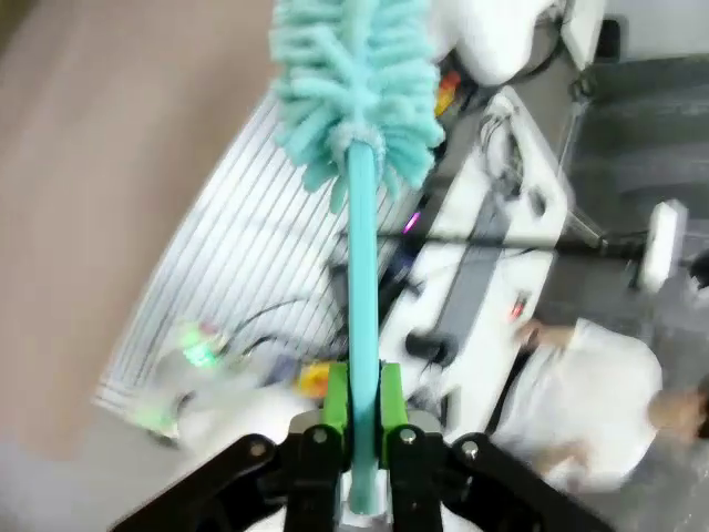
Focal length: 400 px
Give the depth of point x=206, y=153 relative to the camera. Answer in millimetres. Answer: around 590 mm
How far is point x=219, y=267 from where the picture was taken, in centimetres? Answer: around 77.2 cm
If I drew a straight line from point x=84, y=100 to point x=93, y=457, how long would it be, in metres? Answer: around 1.383 m
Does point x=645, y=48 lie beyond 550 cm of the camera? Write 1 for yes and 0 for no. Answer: 0
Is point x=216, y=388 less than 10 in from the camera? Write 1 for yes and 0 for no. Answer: 0
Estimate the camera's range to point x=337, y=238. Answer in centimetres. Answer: around 92.8 cm
